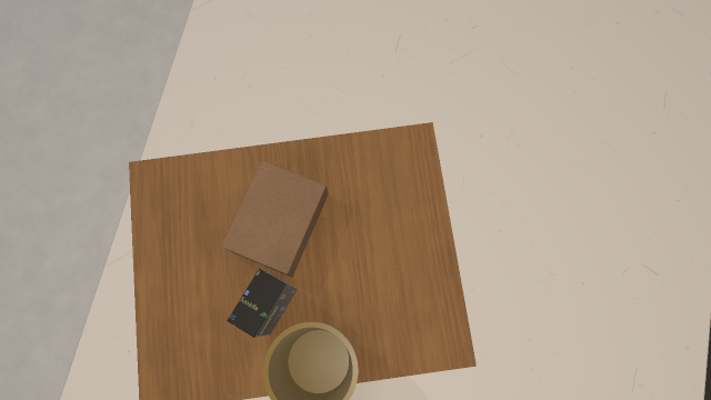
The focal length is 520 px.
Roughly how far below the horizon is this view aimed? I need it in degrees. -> 77 degrees
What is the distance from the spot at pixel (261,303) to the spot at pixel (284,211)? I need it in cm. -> 10.1 centimeters
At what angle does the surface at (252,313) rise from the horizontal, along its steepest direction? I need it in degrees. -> 0 degrees
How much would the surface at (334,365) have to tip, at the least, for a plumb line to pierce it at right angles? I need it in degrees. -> 0 degrees
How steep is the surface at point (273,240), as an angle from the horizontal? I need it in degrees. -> 0 degrees
